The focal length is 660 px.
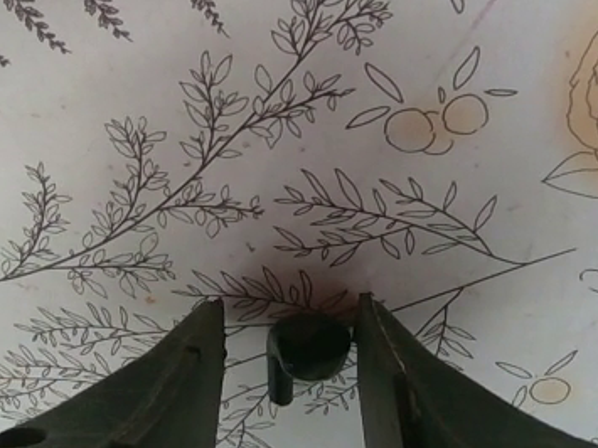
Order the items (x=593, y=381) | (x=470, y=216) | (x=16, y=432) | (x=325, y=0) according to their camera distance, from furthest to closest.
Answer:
(x=593, y=381) > (x=470, y=216) > (x=325, y=0) > (x=16, y=432)

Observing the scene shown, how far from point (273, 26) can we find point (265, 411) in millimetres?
101

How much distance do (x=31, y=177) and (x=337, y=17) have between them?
73 mm

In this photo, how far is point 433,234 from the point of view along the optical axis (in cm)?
13.7

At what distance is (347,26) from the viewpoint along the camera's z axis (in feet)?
0.38

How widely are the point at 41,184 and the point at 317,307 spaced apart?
6.6cm

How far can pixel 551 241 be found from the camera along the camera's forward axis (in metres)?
0.14

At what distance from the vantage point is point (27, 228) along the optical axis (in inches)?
5.81

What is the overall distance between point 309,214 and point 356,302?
0.03 m

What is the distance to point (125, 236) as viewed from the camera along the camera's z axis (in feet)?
0.48

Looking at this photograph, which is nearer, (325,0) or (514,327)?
(325,0)

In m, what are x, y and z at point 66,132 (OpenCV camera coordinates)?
(-0.047, -0.018, 0.133)

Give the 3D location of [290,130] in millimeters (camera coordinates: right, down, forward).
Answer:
(-2, -18, 128)

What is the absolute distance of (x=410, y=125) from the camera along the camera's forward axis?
12.5cm

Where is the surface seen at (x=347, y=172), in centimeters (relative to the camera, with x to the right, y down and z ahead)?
(1.0, -1.0, 13.2)

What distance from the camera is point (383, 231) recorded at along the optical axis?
13.8 cm

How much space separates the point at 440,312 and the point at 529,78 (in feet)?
0.18

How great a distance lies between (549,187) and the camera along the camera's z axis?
0.13m

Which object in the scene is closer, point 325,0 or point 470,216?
point 325,0

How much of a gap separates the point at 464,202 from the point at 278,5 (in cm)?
5.3

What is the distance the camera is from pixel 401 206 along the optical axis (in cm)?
13.5

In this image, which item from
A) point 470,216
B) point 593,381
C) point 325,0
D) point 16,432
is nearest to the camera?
point 16,432

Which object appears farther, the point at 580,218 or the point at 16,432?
the point at 580,218
